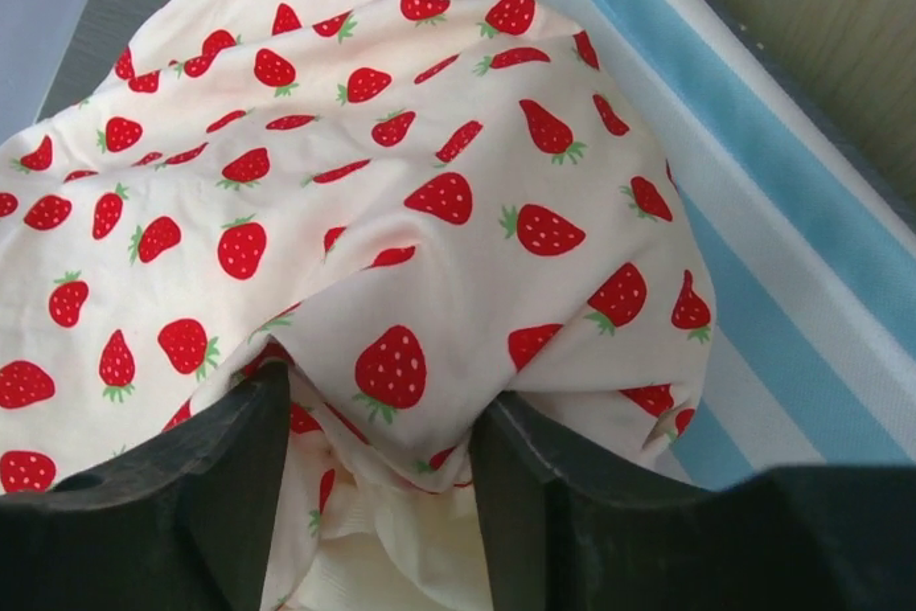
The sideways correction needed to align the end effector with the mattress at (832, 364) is 6.2 in right.
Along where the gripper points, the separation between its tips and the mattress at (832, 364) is 1.1 in.
